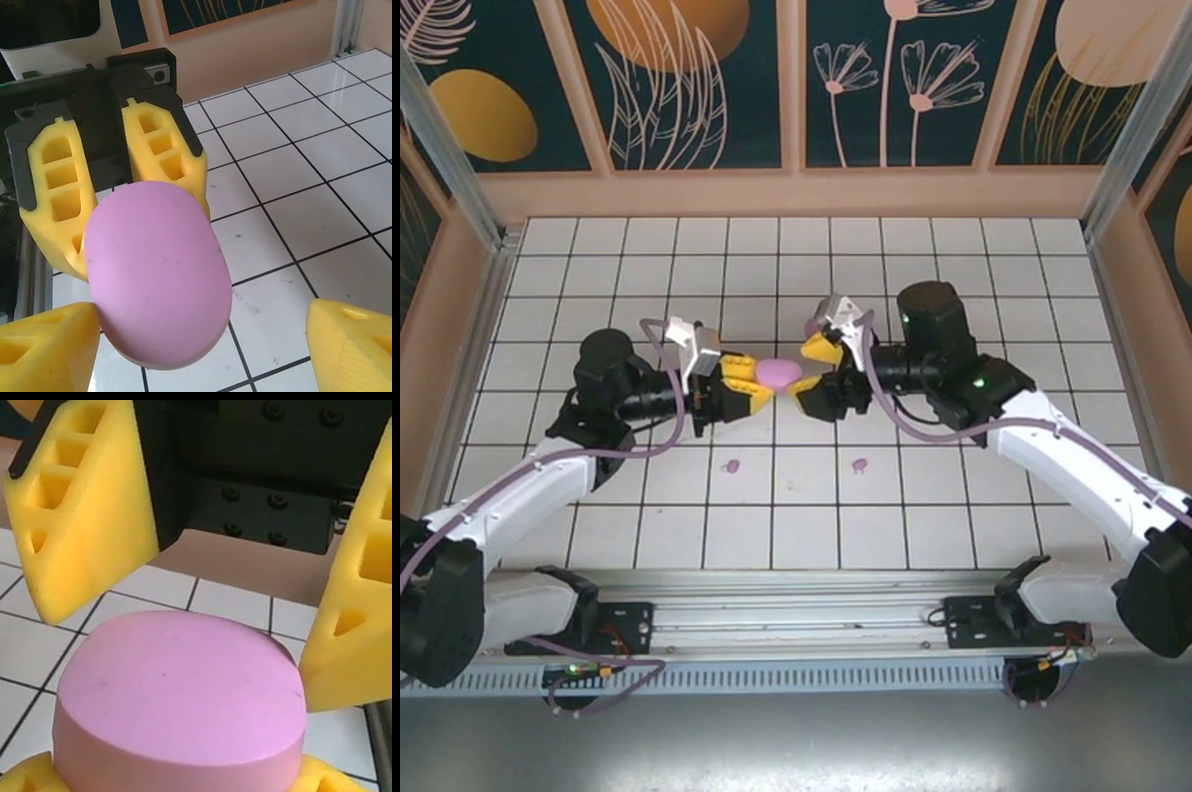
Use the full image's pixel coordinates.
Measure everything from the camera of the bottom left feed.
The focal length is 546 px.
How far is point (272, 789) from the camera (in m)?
0.074
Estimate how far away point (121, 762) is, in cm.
7.1
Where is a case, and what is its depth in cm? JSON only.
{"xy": [182, 733], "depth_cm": 7.3}
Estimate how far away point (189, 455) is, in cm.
17.8
